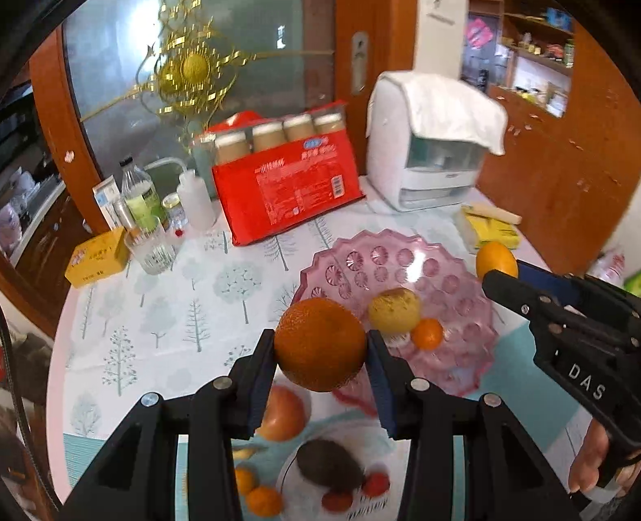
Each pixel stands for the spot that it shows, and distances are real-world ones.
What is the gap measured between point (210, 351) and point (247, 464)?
0.553 ft

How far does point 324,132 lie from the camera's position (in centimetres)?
43.9

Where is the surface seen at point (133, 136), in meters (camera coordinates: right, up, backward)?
(-0.424, 0.292, -0.403)

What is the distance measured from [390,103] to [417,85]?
66 mm

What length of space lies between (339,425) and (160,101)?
66.8cm

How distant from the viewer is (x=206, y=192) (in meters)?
0.456

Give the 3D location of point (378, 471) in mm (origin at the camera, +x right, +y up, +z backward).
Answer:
(71, -250, -215)

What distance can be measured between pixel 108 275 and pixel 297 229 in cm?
43.8

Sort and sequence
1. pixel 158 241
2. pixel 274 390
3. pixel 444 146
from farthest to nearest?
pixel 444 146, pixel 158 241, pixel 274 390

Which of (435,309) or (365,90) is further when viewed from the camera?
(365,90)

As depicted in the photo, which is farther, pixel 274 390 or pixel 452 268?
pixel 452 268

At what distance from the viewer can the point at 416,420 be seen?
63 millimetres

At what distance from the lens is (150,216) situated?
0.441m

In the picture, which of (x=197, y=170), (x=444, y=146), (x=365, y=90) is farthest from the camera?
(x=197, y=170)

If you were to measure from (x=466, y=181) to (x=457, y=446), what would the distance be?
521 mm

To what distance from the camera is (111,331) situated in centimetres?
32.3

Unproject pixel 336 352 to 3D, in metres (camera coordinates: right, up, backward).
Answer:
(0.006, -0.037, -0.096)

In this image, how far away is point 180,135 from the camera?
1.486 ft

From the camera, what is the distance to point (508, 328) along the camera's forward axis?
1.104 feet

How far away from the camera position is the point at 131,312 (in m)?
0.354

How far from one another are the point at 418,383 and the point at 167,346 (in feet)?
1.234

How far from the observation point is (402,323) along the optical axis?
306 millimetres
